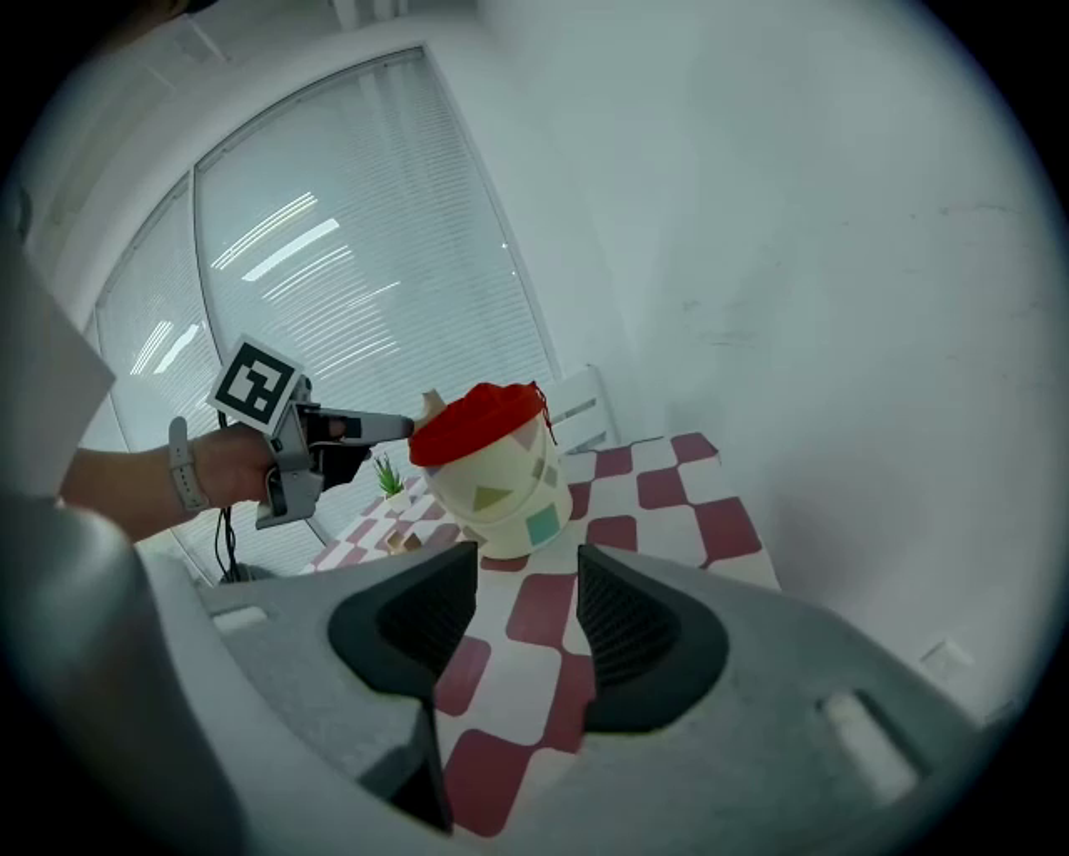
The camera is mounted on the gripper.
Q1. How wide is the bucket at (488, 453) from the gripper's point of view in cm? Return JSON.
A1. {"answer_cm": 16}

